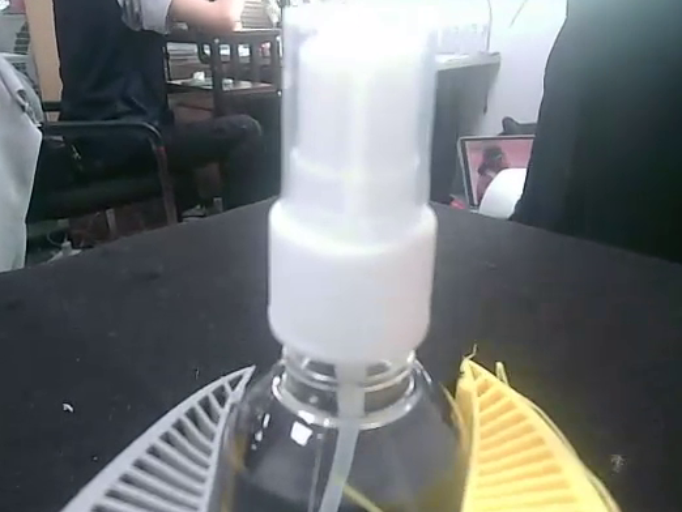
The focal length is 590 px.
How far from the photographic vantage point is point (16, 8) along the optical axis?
2582 millimetres

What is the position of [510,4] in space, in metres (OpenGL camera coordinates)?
(0.649, 0.965, -2.313)

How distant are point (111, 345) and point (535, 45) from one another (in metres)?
2.336

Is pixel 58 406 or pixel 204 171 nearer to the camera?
pixel 58 406

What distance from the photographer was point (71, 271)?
0.359 metres

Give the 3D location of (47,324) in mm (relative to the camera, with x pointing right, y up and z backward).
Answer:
(-148, -35, -300)

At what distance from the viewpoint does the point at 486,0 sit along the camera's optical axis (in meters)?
2.351

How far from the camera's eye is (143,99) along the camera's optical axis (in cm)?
190.9

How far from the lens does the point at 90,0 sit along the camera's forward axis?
68.58 inches

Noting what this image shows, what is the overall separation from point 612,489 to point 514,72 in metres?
2.381

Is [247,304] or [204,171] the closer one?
[247,304]

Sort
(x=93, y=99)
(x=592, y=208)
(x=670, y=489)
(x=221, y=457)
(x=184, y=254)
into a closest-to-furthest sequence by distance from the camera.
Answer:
(x=221, y=457)
(x=670, y=489)
(x=184, y=254)
(x=592, y=208)
(x=93, y=99)

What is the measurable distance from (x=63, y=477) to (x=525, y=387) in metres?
0.179

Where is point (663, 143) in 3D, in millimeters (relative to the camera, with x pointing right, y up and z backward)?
(288, 101, -536)

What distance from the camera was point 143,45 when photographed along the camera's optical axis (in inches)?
72.69

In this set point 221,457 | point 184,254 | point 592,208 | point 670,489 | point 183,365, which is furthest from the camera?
point 592,208

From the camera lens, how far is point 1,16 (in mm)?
2594

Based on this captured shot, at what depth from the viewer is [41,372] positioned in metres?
0.262

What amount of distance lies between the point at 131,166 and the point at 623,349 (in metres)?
1.833

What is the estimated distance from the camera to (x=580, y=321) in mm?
301

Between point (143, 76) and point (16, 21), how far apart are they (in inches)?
45.50

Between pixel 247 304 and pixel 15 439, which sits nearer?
pixel 15 439

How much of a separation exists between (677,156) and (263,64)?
2.180m
